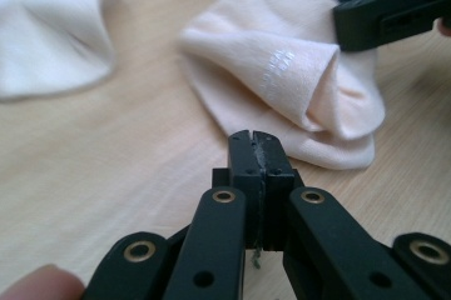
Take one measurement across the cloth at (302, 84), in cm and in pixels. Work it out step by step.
True size ≈ 9.3 cm
Edge pixels: (192, 84), (375, 84)
Size in the image = 375 - 192 = 183 px
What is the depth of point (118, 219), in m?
0.10
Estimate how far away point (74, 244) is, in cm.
9.7
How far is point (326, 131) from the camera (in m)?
0.12
